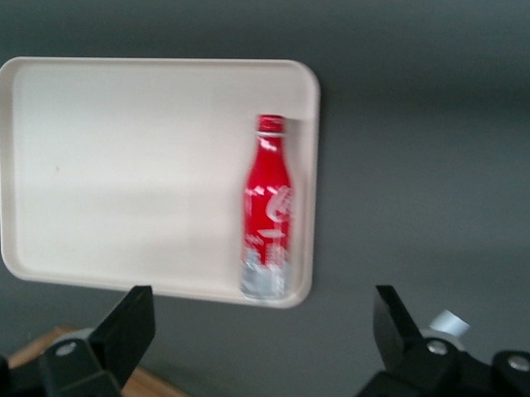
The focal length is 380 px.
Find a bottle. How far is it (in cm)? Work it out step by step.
Pixel: (269, 193)
Edge pixels: (264, 299), (271, 115)
Size in the image = √((271 − 264)² + (299 − 115)²) = 184 px
Real size ≈ 20.2 cm
Depth = focal length × real size / size in the image = 380 × 20.2 / 184 = 41.7 cm
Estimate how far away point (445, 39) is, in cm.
38.3
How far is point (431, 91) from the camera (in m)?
0.388
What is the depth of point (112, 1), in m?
0.425
